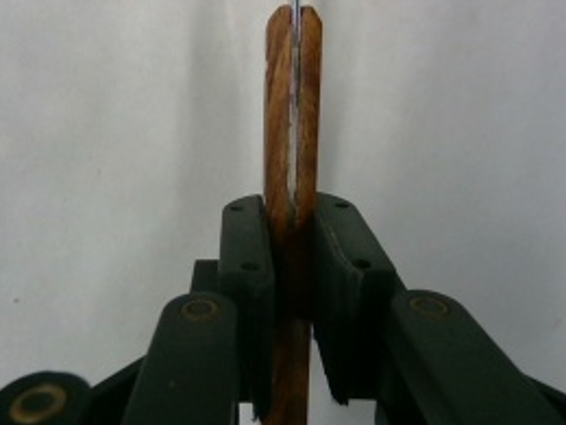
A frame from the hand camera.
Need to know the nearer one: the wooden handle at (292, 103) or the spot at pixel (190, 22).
The wooden handle at (292, 103) is nearer.
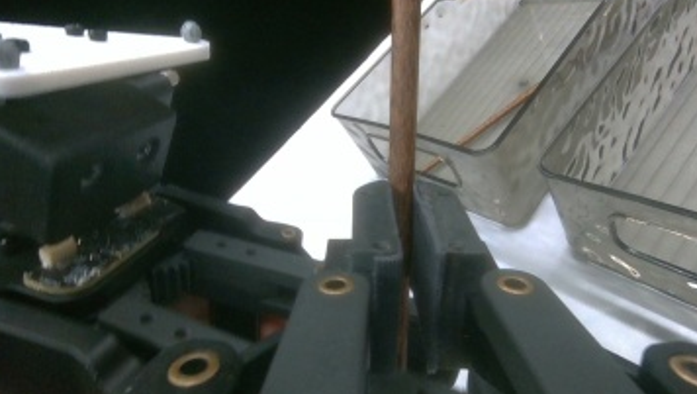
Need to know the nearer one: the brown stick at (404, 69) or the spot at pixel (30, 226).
The brown stick at (404, 69) is nearer.
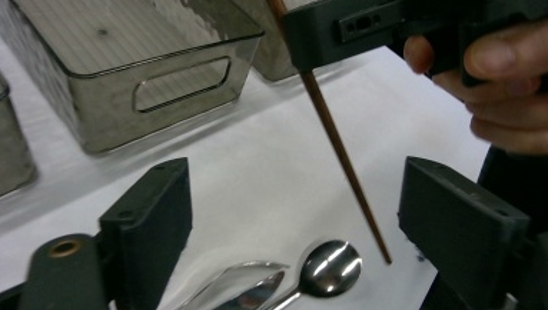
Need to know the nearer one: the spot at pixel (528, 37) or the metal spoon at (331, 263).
The spot at pixel (528, 37) is nearer.
